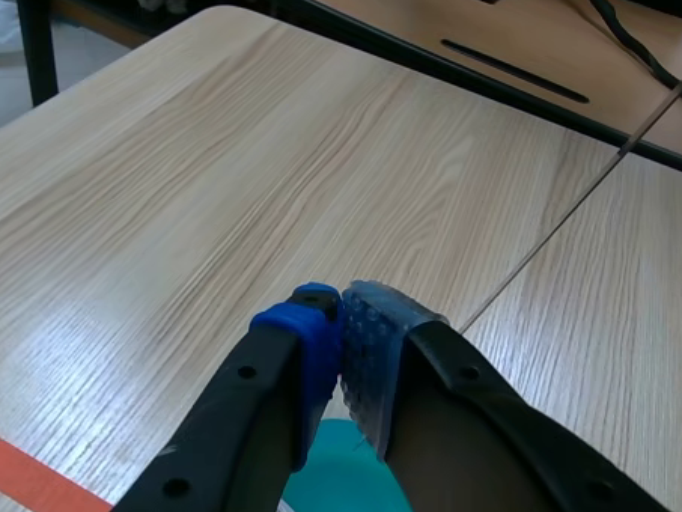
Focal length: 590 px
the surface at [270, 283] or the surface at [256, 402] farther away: surface at [270, 283]
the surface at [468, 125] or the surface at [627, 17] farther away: surface at [627, 17]
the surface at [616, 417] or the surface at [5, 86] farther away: surface at [5, 86]
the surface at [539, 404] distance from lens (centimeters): 35.9
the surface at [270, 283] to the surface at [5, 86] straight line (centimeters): 158.0
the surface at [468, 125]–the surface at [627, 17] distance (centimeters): 44.5
